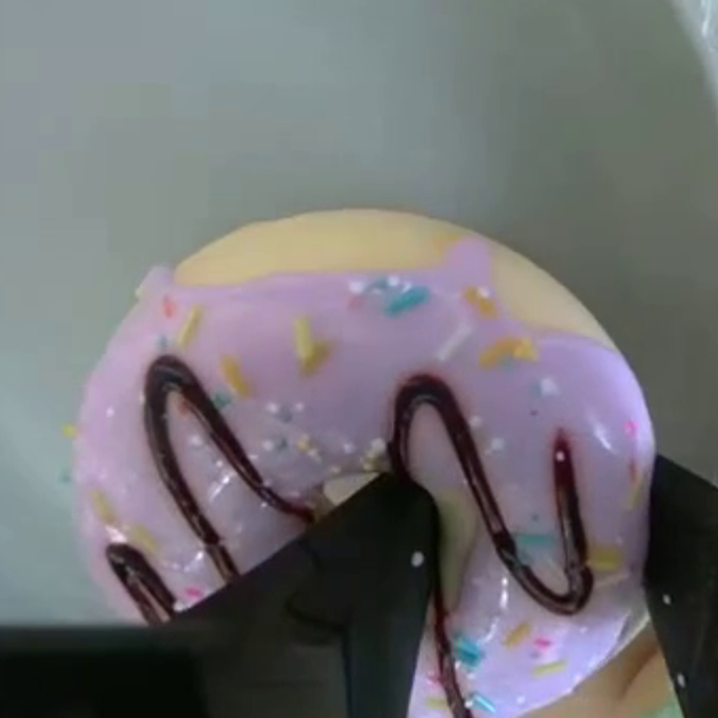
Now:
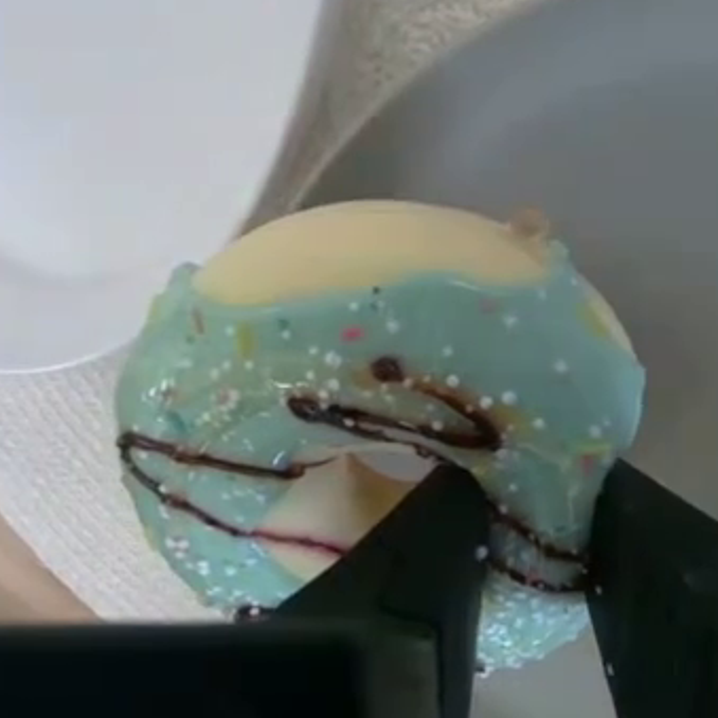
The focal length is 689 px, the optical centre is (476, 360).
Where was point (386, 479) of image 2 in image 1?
moved
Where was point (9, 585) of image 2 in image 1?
out of view
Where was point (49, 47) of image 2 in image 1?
out of view
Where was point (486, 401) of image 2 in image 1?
moved
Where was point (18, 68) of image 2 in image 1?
out of view
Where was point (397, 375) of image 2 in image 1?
moved
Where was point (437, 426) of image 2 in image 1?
moved
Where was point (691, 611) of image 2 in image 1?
on the gripper
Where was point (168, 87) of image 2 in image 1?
out of view
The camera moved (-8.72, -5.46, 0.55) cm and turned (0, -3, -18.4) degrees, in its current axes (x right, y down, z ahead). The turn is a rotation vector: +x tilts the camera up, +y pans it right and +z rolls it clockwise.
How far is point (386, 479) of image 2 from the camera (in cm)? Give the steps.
Same point in image 1: it moved, so can't triangulate
Estimated depth ≈ 9.7 cm
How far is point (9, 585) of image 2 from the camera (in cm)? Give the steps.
Same point in image 1: out of view, so can't triangulate
Estimated depth ≈ 22.5 cm
